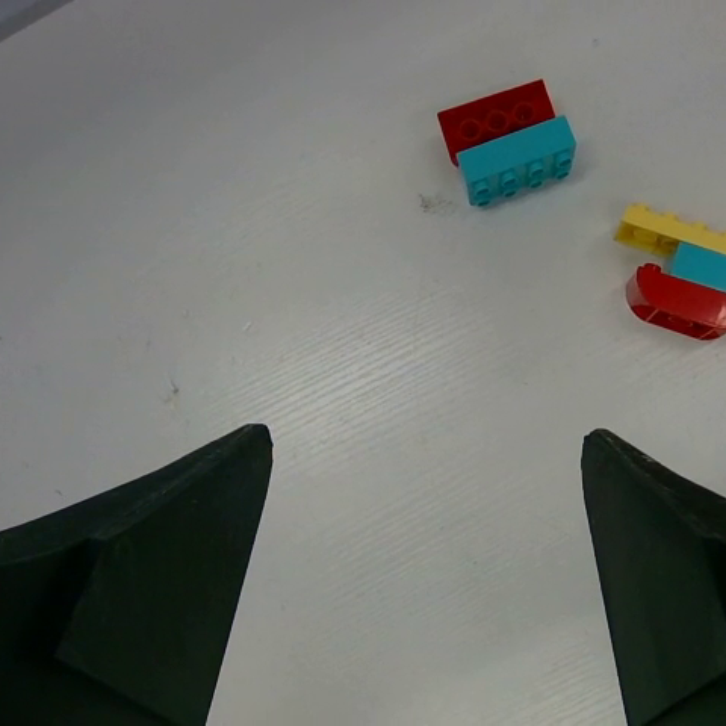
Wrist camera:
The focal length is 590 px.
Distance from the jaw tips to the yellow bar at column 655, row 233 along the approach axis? ~0.173 metres
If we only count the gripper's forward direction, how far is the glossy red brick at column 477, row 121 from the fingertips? ~0.242 metres
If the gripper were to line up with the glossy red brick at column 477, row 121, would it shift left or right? right
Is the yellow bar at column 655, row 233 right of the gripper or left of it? right
